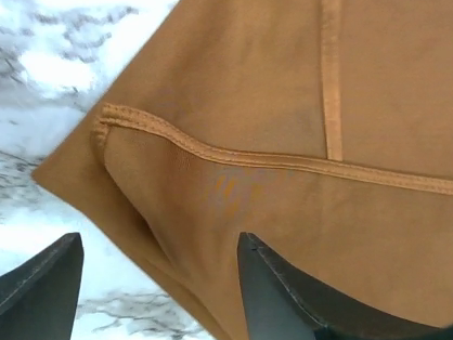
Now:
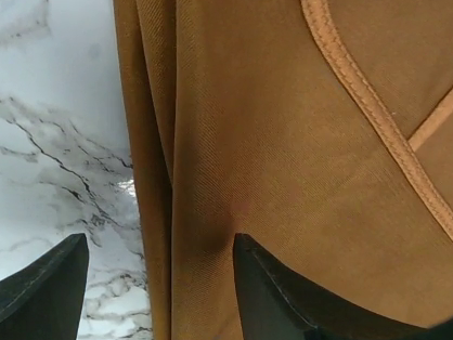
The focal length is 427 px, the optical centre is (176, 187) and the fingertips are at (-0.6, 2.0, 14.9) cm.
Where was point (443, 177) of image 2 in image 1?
[390, 159]
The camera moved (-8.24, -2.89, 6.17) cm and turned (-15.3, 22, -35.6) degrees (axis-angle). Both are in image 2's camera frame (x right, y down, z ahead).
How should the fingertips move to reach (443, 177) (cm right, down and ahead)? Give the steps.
In image 1: (390, 159)
Lens distortion: small
Without the rotation = (390, 159) rotated by (15.3, -22, 35.6) degrees = (233, 129)
Disparity in x = 233 - 443 = -210 px
Pixels from centre = 233 - 176 = 57 px
Depth = (focal length · move right - pixels from centre · move ahead) / disparity = (427 · (-8.24) - 57 · 6.17) / (-210) = (-3518.48 - 351.69) / (-210) = -3870.17 / (-210) = 18.4 cm
Right of the camera ≈ 11.7 cm
Down from the camera ≈ -0.5 cm
From the fingertips = (right, down, depth) - fingertips = (11.7, -0.5, 18.4) - (-0.6, 2.0, 14.9) = (12.3, -2.5, 3.5) cm
Between the fingers? no
